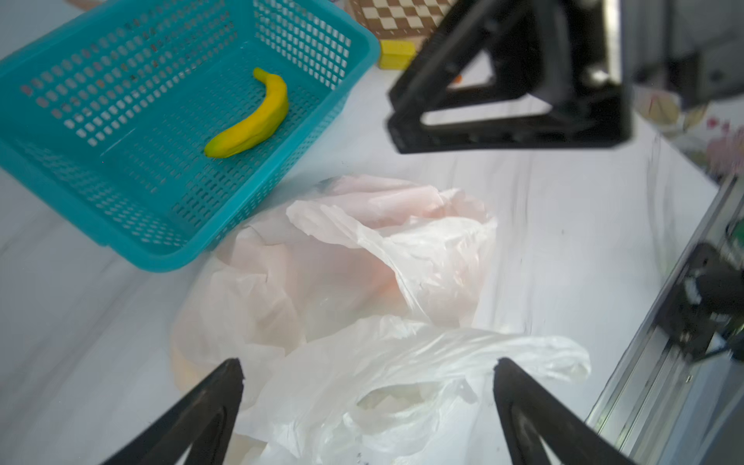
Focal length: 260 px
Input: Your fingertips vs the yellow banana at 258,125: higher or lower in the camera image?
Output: lower
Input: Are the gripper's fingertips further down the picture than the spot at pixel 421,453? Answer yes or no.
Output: no
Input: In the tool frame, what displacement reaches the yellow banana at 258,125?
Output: left 0.142 m, up 0.044 m, forward 0.309 m
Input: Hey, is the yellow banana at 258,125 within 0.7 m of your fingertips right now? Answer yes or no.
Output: yes
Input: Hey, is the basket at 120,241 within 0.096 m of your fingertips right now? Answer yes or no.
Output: no
